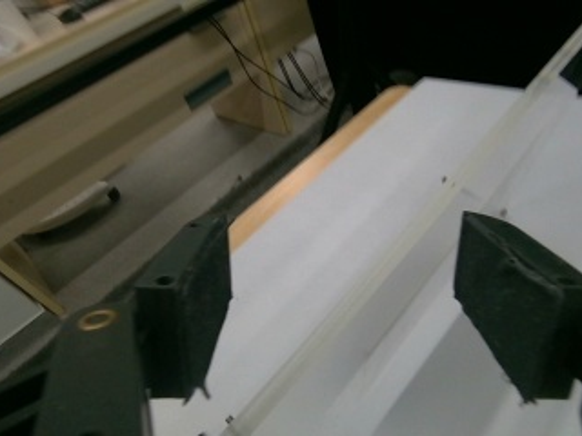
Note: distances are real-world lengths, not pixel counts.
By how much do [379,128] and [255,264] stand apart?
0.275m

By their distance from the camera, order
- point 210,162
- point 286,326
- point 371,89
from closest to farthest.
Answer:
point 286,326
point 371,89
point 210,162

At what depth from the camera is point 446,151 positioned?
489 mm

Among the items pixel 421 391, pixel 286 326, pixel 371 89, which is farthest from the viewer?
pixel 371 89

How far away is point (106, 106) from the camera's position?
4.152ft

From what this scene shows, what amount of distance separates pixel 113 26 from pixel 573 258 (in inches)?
48.06

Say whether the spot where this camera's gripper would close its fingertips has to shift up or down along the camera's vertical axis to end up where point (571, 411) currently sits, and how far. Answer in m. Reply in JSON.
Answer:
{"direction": "down", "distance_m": 0.125}

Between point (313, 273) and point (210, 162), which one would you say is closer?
point (313, 273)

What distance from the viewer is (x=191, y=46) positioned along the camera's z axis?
4.541 feet

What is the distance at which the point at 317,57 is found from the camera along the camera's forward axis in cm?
219.1

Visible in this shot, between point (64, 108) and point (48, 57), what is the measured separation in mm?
177

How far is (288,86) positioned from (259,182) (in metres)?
0.699

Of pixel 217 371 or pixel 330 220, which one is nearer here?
pixel 217 371

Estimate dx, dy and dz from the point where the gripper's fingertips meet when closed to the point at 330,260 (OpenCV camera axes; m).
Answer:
(0.029, 0.038, 0.304)

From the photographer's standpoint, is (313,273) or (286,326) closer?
(286,326)

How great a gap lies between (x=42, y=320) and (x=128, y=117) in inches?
28.81

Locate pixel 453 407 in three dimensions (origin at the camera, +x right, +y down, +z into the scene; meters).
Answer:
(0.119, 0.139, 0.284)

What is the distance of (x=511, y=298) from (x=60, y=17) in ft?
4.999

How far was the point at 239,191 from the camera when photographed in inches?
63.11

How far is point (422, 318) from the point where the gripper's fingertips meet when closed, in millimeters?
262

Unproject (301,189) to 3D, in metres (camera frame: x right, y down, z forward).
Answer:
(0.014, -0.038, 0.540)

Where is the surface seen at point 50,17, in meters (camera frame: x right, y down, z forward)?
(-0.757, -0.632, 1.253)

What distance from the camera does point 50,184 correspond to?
4.041ft

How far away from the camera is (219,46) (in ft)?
4.778

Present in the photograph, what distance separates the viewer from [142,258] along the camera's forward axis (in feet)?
4.828

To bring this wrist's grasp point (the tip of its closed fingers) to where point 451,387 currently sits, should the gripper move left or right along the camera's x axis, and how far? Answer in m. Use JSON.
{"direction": "right", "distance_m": 0.109}

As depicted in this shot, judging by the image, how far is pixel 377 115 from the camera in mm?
624
